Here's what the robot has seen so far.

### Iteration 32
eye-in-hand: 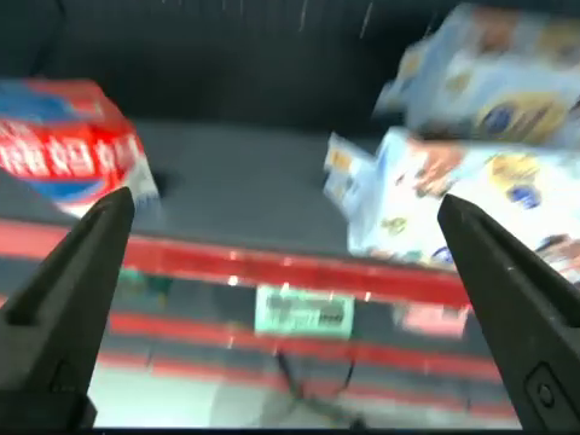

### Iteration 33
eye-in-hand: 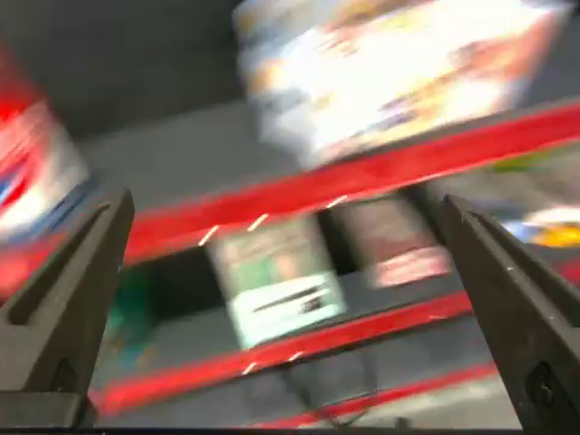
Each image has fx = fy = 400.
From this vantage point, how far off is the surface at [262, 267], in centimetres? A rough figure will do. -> 68 centimeters
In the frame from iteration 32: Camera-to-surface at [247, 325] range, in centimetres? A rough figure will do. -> 71 centimeters
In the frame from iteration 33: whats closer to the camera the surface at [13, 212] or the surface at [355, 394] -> the surface at [13, 212]
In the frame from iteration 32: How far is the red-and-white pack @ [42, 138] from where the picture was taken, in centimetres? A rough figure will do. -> 27 centimeters
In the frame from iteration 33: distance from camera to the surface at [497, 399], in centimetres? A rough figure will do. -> 107 centimeters
